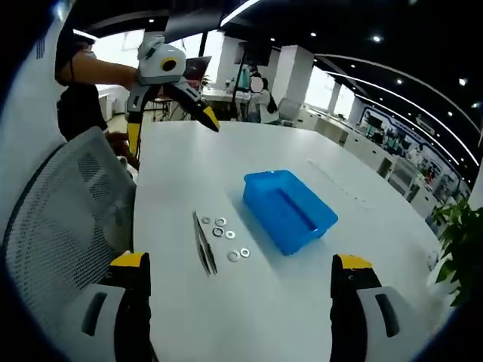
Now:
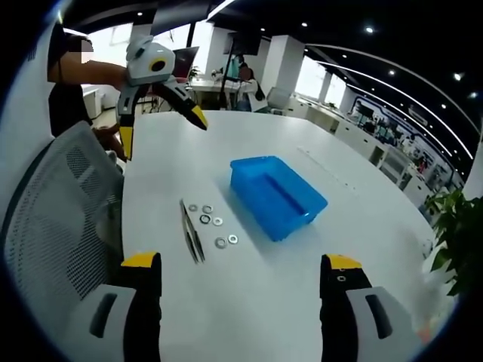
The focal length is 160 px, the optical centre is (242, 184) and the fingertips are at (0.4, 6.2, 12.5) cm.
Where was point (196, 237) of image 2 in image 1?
[209, 250]
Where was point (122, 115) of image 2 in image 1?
[131, 112]
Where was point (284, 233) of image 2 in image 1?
[295, 247]
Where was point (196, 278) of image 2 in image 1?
[208, 290]
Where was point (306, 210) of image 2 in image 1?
[316, 225]
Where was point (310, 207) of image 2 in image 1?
[321, 221]
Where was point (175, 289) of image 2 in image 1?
[186, 300]
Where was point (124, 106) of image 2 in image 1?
[133, 104]
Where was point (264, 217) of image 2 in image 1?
[276, 231]
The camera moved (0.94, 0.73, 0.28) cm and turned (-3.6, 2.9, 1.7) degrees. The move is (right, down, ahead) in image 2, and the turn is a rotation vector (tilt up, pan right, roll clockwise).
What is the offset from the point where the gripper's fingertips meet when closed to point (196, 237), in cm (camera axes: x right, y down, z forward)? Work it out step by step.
Same point in image 1: (209, 250)
Lens distortion: small
Corrected for the turn = (209, 250) rotated by (3.6, -2.9, -1.7) degrees = (203, 240)
Disparity in x = 203 - 196 = 7 px, too small to triangulate
Depth ≈ 21.9 cm
Right of the camera ≈ -6.7 cm
Down from the camera ≈ 7.9 cm
Offset = (right, down, depth) - fingertips = (-6.7, 7.9, 21.9) - (0.4, 6.2, 12.5) = (-7.1, 1.7, 9.4) cm
Between the fingers? no
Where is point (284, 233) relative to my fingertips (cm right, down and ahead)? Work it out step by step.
Same point in image 1: (295, 247)
Lens distortion: small
Corrected for the turn = (295, 247) rotated by (3.6, -2.9, -1.7) degrees = (287, 233)
Disparity in x = 287 - 284 = 3 px, too small to triangulate
Depth ≈ 22.1 cm
Right of the camera ≈ 6.2 cm
Down from the camera ≈ 7.2 cm
Offset = (right, down, depth) - fingertips = (6.2, 7.2, 22.1) - (0.4, 6.2, 12.5) = (5.8, 1.0, 9.6) cm
Between the fingers? no
